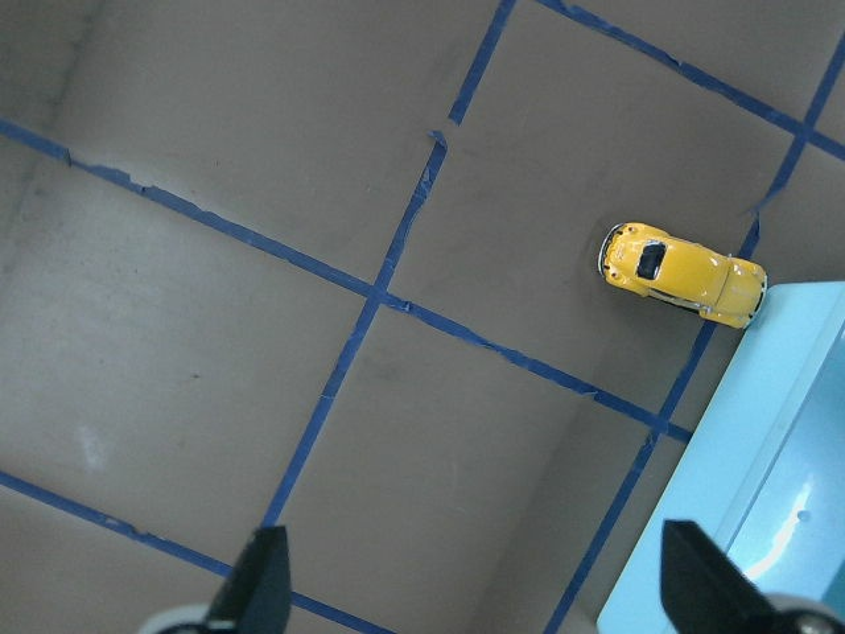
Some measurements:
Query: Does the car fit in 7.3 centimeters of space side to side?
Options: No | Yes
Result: Yes
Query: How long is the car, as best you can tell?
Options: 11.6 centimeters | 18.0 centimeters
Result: 11.6 centimeters
